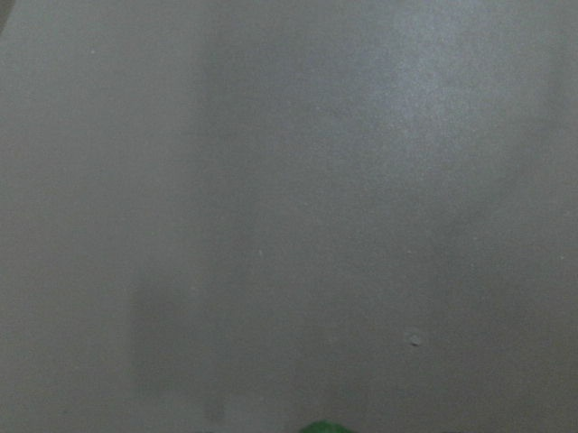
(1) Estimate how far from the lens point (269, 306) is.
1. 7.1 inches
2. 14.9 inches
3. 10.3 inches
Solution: 1
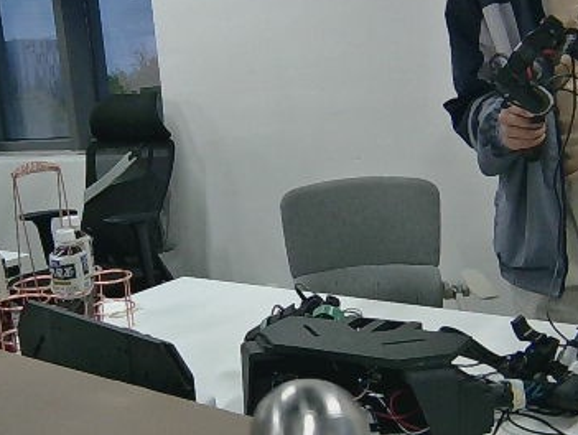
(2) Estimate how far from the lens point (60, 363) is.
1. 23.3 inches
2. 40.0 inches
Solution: 2
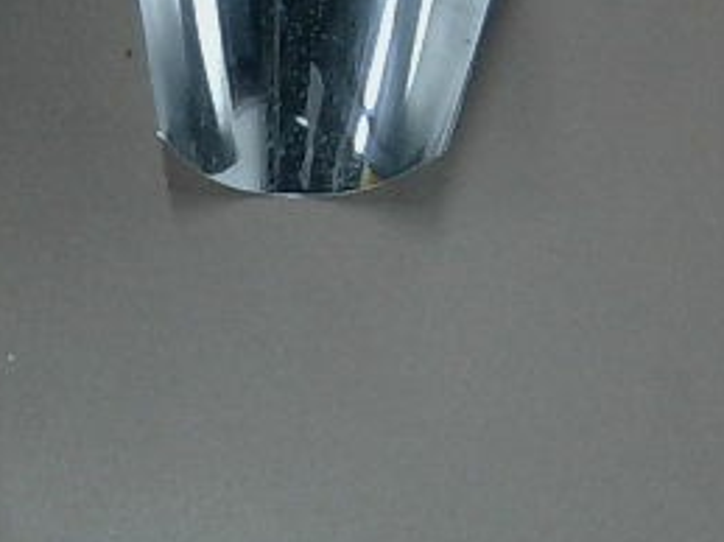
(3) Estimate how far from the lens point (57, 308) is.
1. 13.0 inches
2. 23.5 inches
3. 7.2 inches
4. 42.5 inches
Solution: 1
